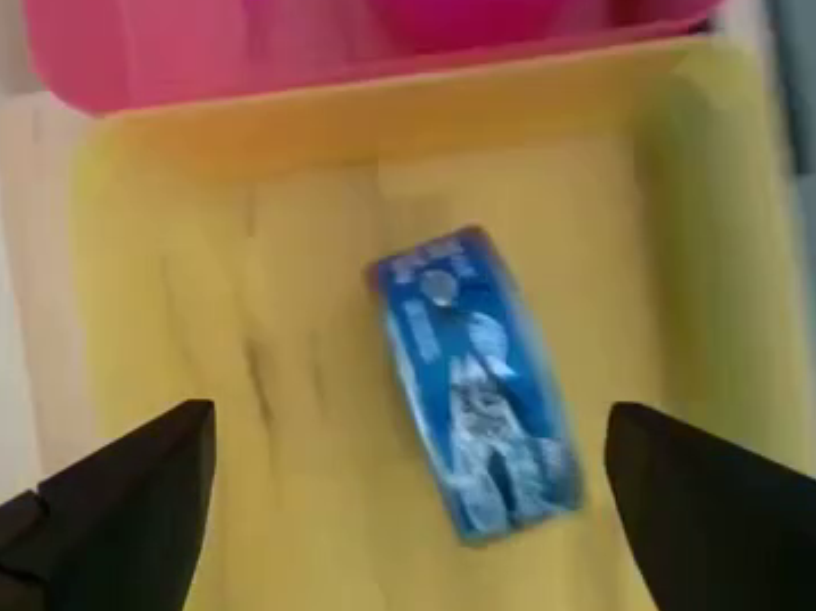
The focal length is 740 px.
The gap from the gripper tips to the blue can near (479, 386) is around 11cm.
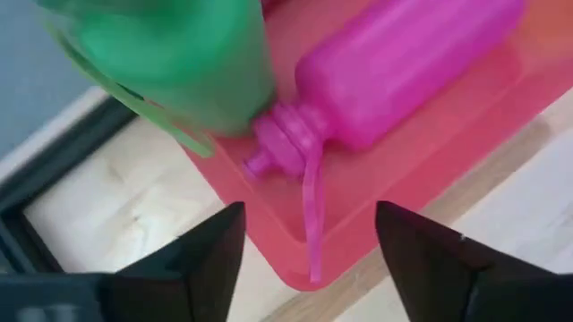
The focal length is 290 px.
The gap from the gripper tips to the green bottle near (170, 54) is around 8cm.
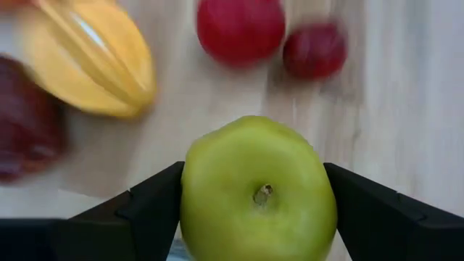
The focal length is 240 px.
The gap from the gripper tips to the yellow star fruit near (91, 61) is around 13cm.
